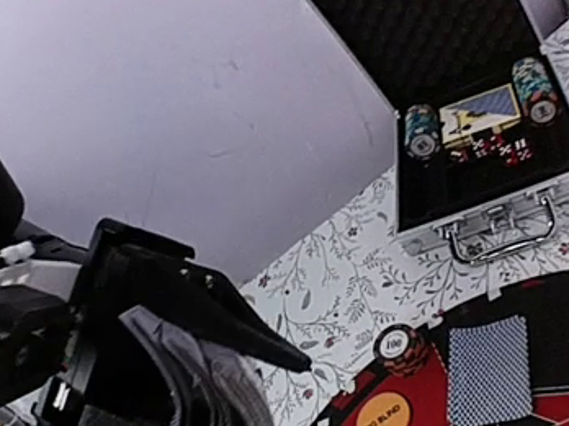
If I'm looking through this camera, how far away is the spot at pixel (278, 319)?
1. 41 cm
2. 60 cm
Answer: 2
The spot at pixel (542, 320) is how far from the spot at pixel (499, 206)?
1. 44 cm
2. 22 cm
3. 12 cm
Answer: 3
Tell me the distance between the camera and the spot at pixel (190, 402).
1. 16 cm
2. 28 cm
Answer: 1
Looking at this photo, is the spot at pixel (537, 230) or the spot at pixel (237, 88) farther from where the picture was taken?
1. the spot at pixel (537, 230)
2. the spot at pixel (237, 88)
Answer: 2
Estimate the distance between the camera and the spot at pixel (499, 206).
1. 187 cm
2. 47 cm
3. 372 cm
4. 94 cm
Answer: 2
